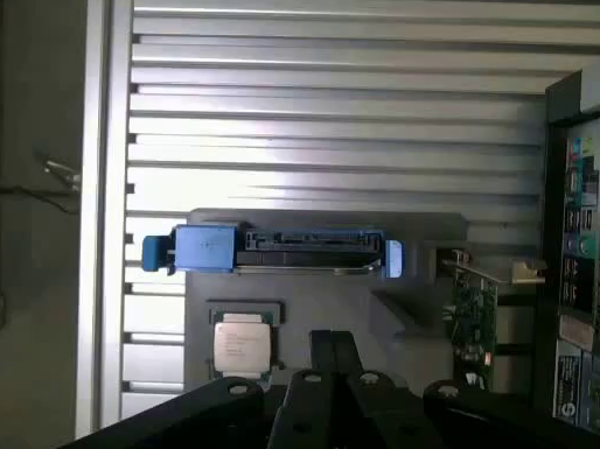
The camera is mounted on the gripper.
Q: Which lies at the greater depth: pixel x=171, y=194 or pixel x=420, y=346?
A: Pixel x=171, y=194
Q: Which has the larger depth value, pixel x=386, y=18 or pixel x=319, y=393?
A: Pixel x=386, y=18
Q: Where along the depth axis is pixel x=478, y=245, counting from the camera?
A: 36.6 centimetres
